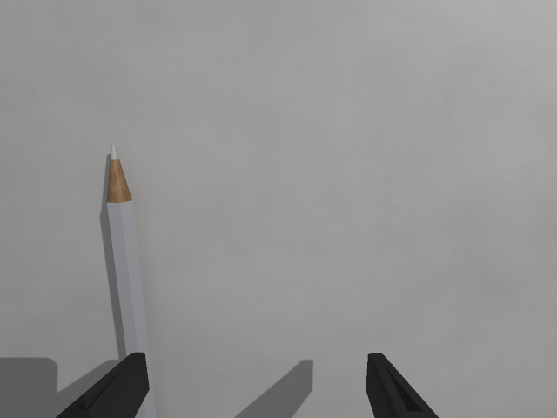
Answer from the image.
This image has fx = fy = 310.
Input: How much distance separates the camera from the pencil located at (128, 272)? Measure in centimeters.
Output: It's roughly 11.8 centimeters from the lens.
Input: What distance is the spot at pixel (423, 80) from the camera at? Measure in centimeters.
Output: The camera is 10.8 centimeters from the spot at pixel (423, 80).
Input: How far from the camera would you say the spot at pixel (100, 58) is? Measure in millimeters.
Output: Roughly 109 millimeters.
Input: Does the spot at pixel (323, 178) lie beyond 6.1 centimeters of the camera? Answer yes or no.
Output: Yes.
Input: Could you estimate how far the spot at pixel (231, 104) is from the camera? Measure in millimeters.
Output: 111 millimeters or so.
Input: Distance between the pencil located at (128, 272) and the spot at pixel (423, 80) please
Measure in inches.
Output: Around 5.0 inches, point to point.
